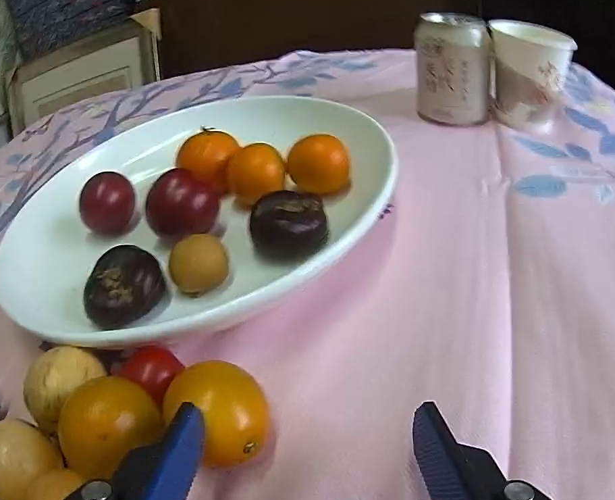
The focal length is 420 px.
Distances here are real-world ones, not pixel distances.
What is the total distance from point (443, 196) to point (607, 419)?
16.3 cm

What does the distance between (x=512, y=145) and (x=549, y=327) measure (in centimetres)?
17.8

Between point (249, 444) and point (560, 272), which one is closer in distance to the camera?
point (249, 444)

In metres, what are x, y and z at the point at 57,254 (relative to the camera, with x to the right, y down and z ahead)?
(-0.169, -0.002, 0.246)

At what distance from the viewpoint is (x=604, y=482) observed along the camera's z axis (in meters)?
0.102

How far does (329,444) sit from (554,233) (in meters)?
0.167

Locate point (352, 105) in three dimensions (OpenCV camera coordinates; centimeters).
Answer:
(4.2, -13.9, 37.9)

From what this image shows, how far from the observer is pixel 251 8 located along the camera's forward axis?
0.992 meters

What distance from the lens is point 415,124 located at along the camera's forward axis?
0.338 meters

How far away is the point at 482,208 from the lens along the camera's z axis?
232 mm

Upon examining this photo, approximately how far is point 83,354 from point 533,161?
0.298 metres

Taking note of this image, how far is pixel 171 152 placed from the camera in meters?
0.327

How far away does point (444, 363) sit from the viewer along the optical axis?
0.518ft

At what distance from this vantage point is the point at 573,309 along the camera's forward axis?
0.163m

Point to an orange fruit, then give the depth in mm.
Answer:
(222,412), 124 mm

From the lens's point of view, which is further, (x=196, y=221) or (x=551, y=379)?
(x=196, y=221)

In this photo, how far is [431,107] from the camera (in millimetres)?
331

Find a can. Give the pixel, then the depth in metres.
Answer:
(451, 69), 0.298 metres

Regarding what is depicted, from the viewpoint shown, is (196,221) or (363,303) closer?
(363,303)
